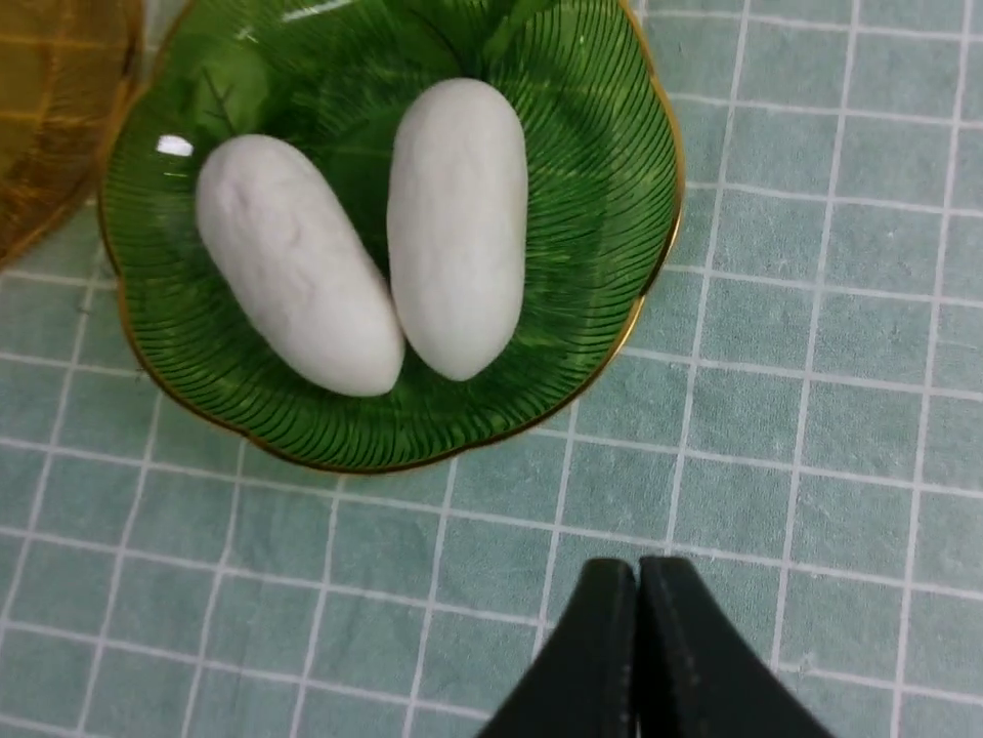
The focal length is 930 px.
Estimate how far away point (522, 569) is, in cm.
39.2
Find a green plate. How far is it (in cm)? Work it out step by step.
Position in the image: (299, 70)
Edge pixels: (104, 236), (674, 236)
Apparent size = 674 - 104 = 570 px
Actual size ≈ 24.6 cm
Depth = focal length × actual size / apparent size = 930 × 24.6 / 570 = 40.1 cm
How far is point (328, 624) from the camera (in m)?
0.40
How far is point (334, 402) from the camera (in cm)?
40.6
